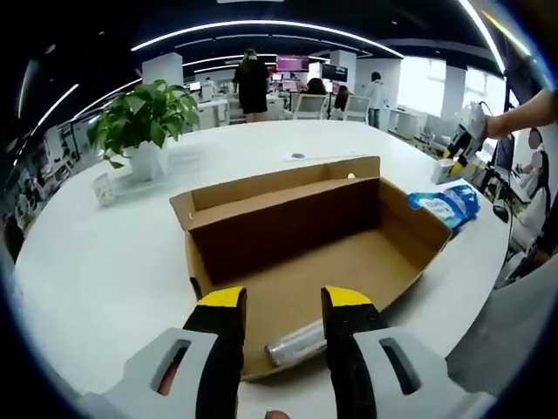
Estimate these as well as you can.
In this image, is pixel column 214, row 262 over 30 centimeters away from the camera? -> Nope.
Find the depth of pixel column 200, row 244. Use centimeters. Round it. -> 19
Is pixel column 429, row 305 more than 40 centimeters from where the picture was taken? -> Nope.
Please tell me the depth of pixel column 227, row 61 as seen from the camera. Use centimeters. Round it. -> 462
